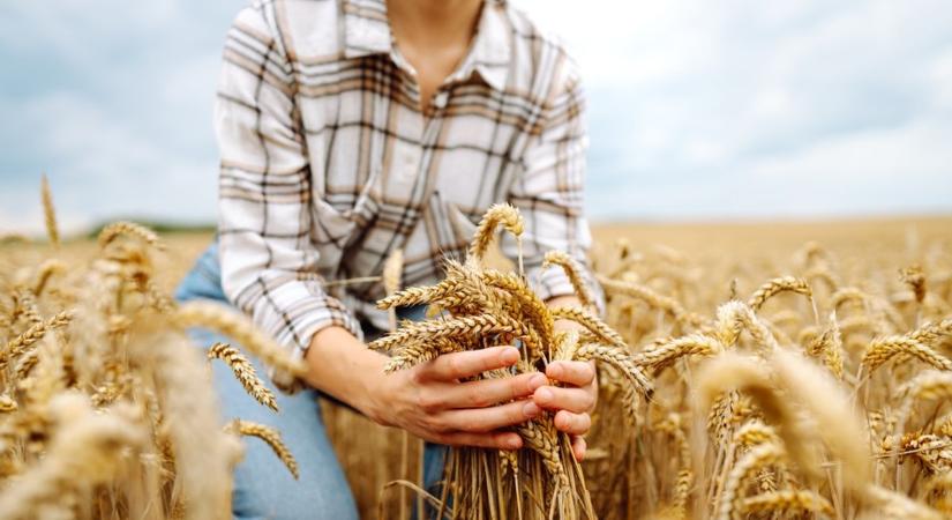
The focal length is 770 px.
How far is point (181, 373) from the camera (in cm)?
42.1
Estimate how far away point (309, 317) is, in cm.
94.0
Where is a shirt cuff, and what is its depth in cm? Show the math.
Pixel: (302, 324)
Edge pixels: (271, 380), (322, 289)
Apparent span = √((322 - 271)² + (380 - 289)²) = 104 px
True span ≈ 12.8 cm
Distance = focal length · true span / apparent span = 770 · 12.8 / 104 = 94.8 cm
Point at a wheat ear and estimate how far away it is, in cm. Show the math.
Pixel: (237, 333)
Edge pixels: (182, 304), (306, 370)
Apparent span = √((306 - 182)² + (370 - 304)²) = 140 px
True span ≈ 8.1 cm
Distance = focal length · true span / apparent span = 770 · 8.1 / 140 = 44.5 cm
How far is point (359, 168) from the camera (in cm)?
111.4
